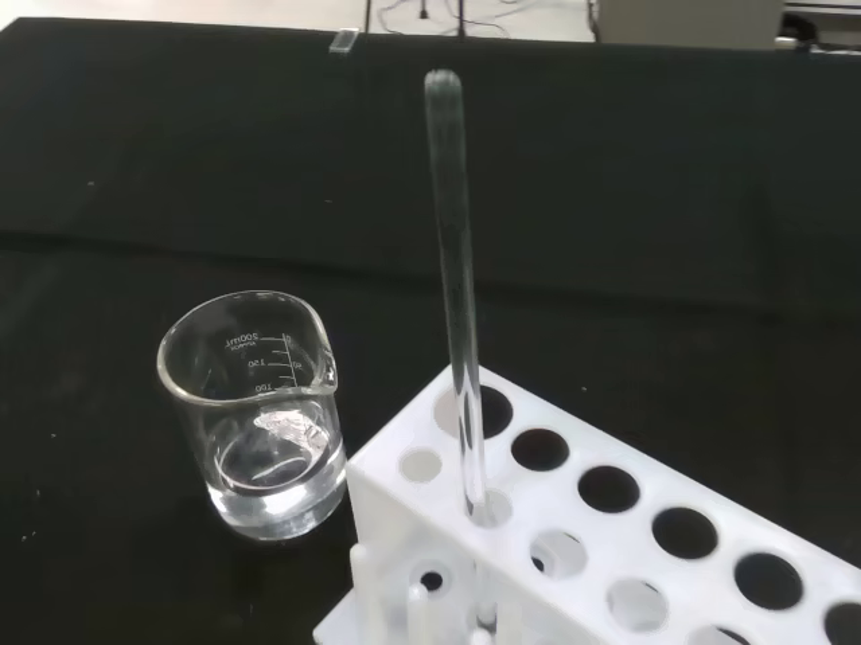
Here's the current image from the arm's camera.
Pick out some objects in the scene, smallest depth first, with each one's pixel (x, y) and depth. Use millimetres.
glass stirring rod: [443, 88]; 175 mm
white test tube rack: [595, 540]; 273 mm
glass beaker: [250, 376]; 389 mm

